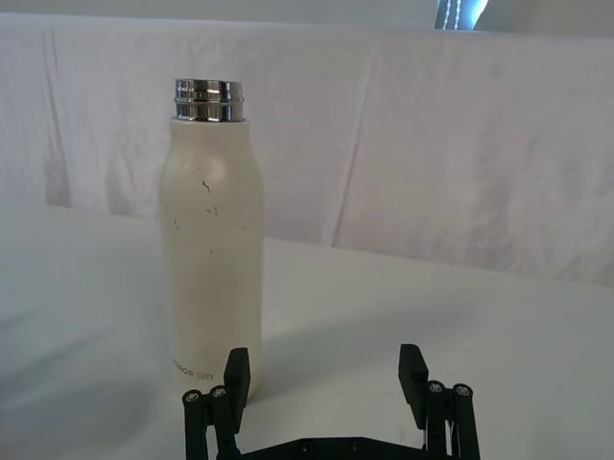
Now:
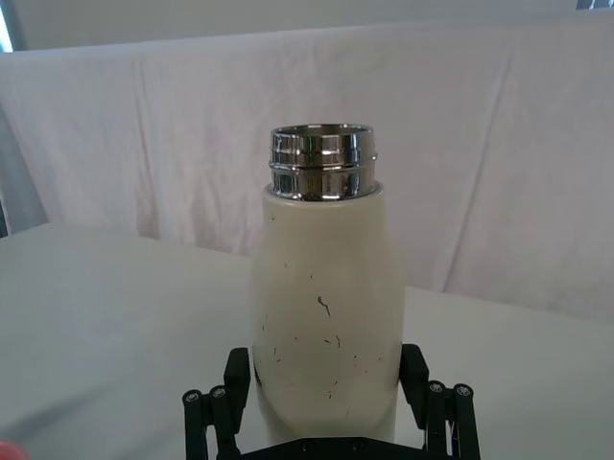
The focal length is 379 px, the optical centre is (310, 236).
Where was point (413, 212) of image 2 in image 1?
[305, 181]
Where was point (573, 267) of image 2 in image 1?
[424, 224]
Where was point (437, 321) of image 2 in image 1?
[321, 263]
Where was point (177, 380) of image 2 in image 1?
[97, 308]
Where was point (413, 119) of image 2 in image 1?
[303, 103]
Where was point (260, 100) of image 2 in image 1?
[172, 80]
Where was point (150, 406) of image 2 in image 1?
[73, 325]
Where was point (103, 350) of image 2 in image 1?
[22, 291]
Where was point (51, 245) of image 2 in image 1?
out of view
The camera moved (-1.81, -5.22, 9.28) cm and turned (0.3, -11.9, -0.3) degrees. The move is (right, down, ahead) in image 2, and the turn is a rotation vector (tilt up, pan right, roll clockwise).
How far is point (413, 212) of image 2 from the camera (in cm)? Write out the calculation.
Match in image 1: (305, 181)
Lens distortion: small
Corrected for the turn = (305, 181) rotated by (-0.3, 11.9, 0.3) degrees = (385, 182)
Disparity in y = 182 - 212 = -30 px
Pixels from centre = 182 - 236 = -54 px
Depth = (focal length * move down - pixels from centre * move ahead) / disparity = (379 * (-5.22) - (-54) * 9.28) / (-30) = (-1978.38 - (-501.12)) / (-30) = -1477.26 / (-30) = 49.2 cm
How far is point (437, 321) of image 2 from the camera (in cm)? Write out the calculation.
Match in image 1: (321, 263)
Lens distortion: small
Corrected for the turn = (321, 263) rotated by (-0.3, 11.9, 0.3) degrees = (401, 266)
Disparity in y = 266 - 321 = -55 px
Pixels from centre = 266 - 236 = 30 px
Depth = (focal length * move down - pixels from centre * move ahead) / disparity = (379 * (-5.22) - 30 * 9.28) / (-55) = (-1978.38 - 278.4) / (-55) = -2256.78 / (-55) = 41.0 cm
